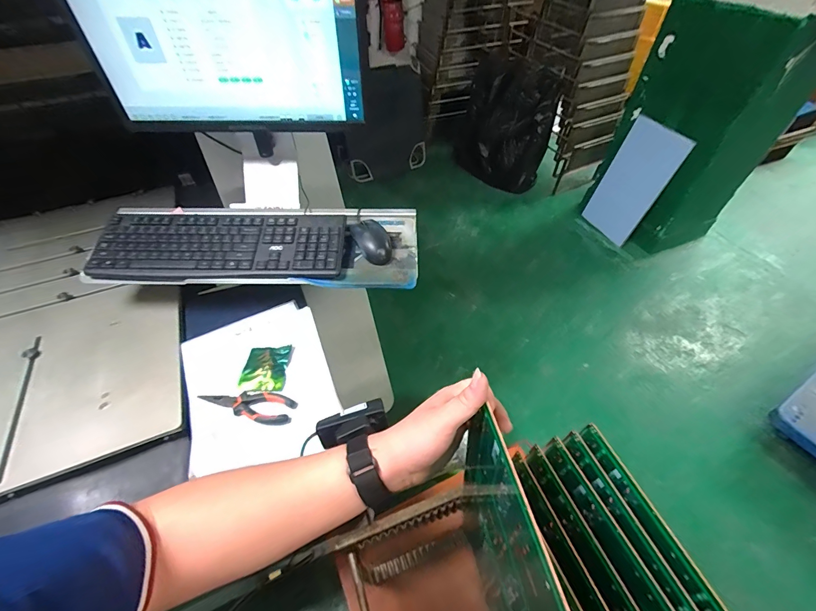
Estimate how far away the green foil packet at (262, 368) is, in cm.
62.3
